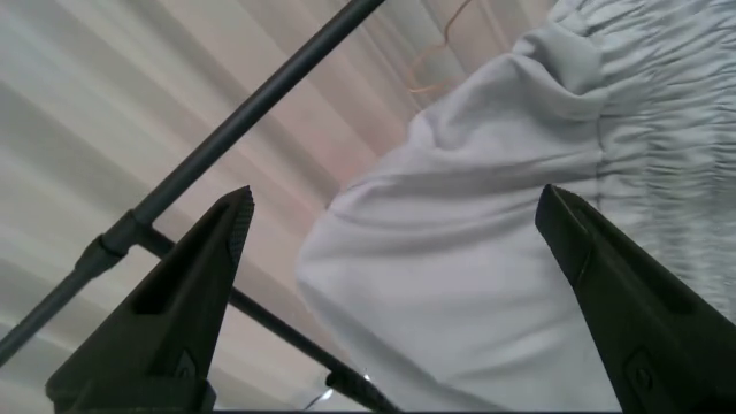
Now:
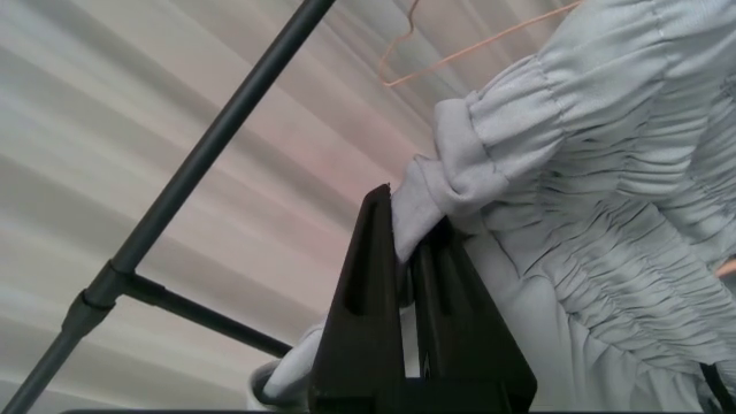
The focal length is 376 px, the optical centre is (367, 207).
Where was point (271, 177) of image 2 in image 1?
[284, 164]
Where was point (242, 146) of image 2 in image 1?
[262, 131]
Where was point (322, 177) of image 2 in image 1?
[333, 172]
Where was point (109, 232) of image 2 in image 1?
[120, 193]
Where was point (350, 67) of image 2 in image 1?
[377, 69]
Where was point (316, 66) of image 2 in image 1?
[345, 63]
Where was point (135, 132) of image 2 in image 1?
[161, 100]
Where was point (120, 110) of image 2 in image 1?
[150, 76]
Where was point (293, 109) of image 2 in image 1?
[316, 102]
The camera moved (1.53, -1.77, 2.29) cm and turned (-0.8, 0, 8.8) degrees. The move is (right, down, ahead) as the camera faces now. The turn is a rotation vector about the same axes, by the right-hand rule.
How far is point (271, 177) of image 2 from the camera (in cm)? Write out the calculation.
Match in image 1: (284, 164)
Lens distortion: small
With the camera's turn undone = (284, 164) rotated by (0.8, 0, -8.8) degrees = (278, 172)
Disparity in x = 278 - 271 = 7 px, too small to triangulate
Estimated depth ≈ 113.2 cm
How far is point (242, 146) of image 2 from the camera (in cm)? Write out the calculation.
Match in image 1: (262, 131)
Lens distortion: small
With the camera's turn undone = (262, 131) rotated by (0.8, 0, -8.8) degrees = (251, 143)
Disparity in x = 251 - 242 = 9 px, too small to triangulate
Estimated depth ≈ 107.7 cm
